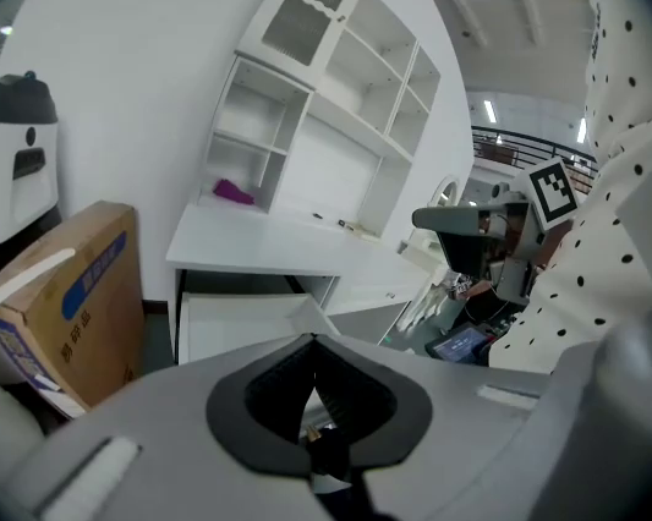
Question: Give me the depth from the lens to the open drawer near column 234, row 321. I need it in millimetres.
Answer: Its depth is about 408 millimetres.

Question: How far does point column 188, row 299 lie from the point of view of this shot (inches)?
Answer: 13.2 inches or so.

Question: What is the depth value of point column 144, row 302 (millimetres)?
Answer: It's 757 millimetres away.

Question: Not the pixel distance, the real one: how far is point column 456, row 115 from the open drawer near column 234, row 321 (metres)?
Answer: It comes to 2.342 metres.

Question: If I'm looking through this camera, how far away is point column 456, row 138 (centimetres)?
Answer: About 145.3 centimetres from the camera.

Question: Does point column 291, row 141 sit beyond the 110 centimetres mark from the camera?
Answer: no

